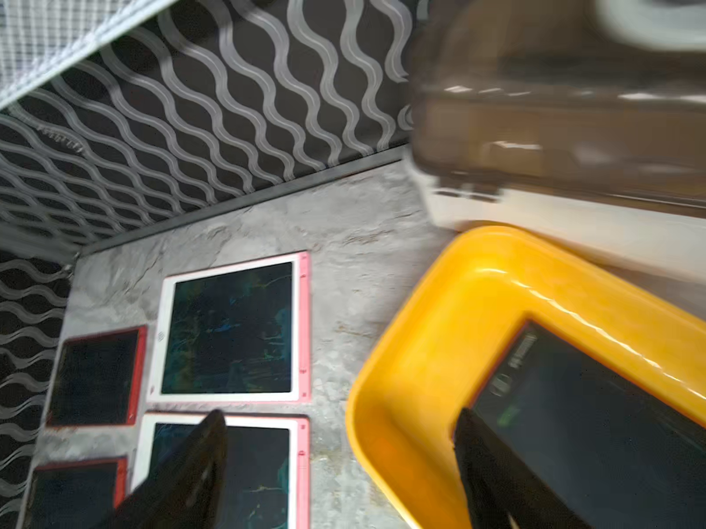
Seen from the wrist camera, the pink-framed tablet at (x=233, y=327) is offset from the fingertips by 17 cm to the left.
The remaining forward travel before the fingers are even with the pink-framed tablet at (x=233, y=327) is 29 cm.
